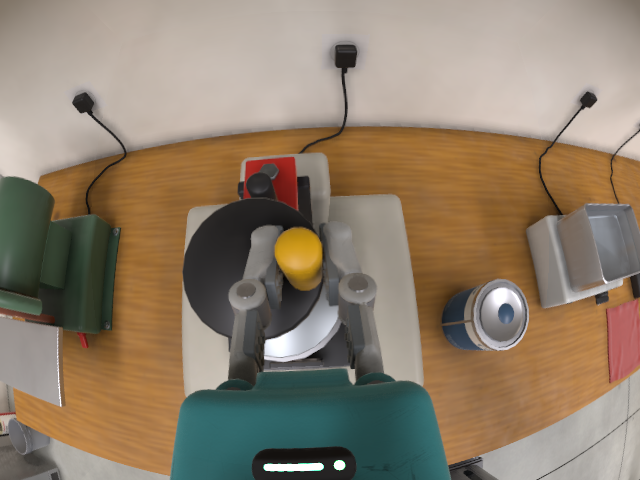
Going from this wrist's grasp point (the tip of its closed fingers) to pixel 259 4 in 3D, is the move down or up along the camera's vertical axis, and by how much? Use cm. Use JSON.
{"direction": "up", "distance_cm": 35.0}

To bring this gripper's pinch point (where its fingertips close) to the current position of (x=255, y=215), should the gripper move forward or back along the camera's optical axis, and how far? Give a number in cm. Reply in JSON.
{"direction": "forward", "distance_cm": 2.3}

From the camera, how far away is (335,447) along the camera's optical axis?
44 millimetres

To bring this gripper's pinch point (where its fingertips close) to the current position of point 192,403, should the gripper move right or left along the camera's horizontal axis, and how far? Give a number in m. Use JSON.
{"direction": "left", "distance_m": 0.020}

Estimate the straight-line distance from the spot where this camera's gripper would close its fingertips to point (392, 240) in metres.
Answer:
0.31

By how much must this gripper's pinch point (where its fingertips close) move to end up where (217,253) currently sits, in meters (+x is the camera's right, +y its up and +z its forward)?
(-0.043, 0.000, 0.017)

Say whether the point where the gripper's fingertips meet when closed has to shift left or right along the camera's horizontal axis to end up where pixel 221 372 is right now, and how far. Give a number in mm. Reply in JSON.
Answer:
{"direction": "left", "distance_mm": 125}

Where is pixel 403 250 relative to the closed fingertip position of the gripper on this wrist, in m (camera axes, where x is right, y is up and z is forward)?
(0.127, -0.009, 0.288)

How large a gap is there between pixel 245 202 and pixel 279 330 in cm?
6.6

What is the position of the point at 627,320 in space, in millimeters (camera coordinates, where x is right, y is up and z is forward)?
(844, -221, 457)

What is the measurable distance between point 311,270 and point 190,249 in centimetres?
7.5

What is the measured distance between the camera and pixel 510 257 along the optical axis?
0.52m

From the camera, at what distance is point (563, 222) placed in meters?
0.43

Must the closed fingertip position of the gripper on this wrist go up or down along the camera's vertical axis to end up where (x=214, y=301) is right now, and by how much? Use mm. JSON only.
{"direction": "down", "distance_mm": 23}

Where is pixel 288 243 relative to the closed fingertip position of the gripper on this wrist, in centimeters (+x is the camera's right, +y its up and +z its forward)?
(-0.3, 0.5, -2.4)

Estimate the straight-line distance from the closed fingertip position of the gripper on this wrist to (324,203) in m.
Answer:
0.21

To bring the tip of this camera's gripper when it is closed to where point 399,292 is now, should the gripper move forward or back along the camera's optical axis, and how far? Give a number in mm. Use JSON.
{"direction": "forward", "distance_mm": 268}

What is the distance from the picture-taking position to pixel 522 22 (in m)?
0.32

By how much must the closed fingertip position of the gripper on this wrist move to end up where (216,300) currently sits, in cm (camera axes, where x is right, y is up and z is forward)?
(-4.1, -2.2, 0.9)

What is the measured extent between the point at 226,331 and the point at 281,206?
66 mm
